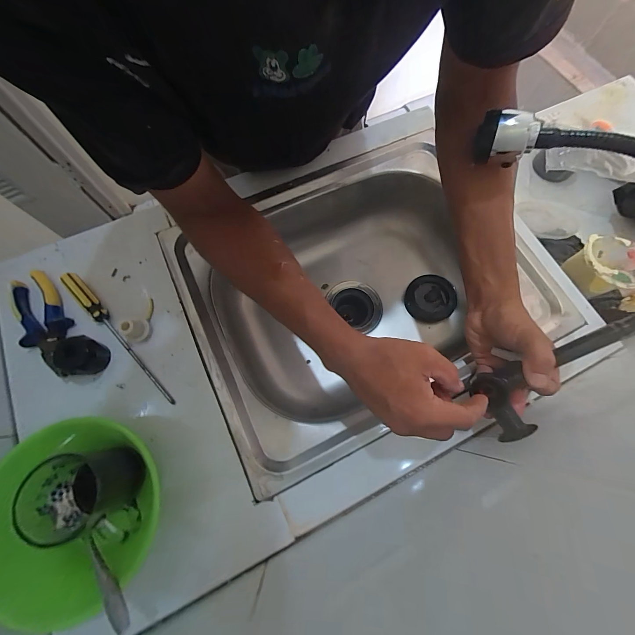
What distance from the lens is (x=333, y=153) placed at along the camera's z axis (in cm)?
49.1

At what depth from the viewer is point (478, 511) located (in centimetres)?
32.7

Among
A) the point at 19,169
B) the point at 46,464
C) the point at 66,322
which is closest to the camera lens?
the point at 46,464

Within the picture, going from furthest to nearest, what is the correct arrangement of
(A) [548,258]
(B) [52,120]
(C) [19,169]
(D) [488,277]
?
(C) [19,169] → (B) [52,120] → (A) [548,258] → (D) [488,277]

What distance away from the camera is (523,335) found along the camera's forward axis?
0.30 metres

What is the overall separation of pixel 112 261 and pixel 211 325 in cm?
18.3

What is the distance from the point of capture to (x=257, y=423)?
0.36 meters

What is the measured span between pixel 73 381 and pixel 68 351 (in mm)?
54

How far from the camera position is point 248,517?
15.11 inches

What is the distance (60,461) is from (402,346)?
345 mm

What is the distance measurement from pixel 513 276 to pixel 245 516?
1.491ft

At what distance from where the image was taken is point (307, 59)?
226 millimetres

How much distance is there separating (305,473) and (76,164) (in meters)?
1.45

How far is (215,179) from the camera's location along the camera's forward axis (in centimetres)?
33.2

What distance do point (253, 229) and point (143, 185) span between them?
0.375 feet

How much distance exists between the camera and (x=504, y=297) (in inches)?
13.24

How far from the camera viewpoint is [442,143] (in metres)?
0.36

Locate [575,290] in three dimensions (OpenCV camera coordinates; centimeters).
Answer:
(38.0, -4.0, 42.5)

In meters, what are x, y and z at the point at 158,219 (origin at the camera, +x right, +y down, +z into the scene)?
(-0.244, -0.151, 0.444)

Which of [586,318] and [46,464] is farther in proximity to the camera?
[586,318]

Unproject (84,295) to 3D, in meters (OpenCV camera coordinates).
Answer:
(-0.312, -0.029, 0.387)

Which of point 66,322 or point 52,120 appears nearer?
point 66,322

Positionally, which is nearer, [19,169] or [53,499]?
[53,499]
